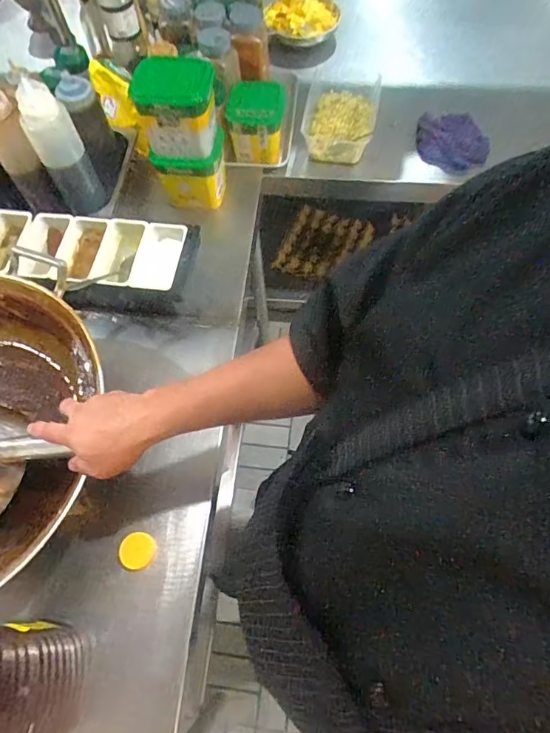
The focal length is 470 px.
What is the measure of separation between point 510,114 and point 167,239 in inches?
33.51

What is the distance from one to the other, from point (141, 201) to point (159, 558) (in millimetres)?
782

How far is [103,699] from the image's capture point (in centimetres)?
62.8

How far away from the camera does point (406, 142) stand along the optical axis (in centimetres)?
101.4

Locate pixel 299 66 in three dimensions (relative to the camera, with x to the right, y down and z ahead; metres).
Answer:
(0.062, -0.746, 1.158)

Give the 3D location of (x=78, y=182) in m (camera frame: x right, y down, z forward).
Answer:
(-0.365, -0.342, 0.866)

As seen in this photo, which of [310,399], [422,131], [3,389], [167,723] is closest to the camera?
[310,399]

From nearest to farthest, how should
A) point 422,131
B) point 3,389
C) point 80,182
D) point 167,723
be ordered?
point 167,723
point 3,389
point 80,182
point 422,131

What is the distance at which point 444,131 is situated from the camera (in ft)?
3.423

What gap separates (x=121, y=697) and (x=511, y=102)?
1.384m

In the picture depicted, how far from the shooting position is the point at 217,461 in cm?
73.6

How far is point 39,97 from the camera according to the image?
75.0 cm

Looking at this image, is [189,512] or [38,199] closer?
[189,512]

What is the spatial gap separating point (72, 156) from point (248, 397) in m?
0.631

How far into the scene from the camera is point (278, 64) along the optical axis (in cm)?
114.4

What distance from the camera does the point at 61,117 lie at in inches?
30.68

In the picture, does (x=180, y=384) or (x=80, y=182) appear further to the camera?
(x=80, y=182)

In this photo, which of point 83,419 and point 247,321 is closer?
point 83,419

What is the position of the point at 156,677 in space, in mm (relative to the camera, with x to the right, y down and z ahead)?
(-167, 437, 654)

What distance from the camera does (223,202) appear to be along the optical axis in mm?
1222

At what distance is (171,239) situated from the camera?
0.855m

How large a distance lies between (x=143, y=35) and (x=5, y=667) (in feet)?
3.938

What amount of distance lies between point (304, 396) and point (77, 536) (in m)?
0.419
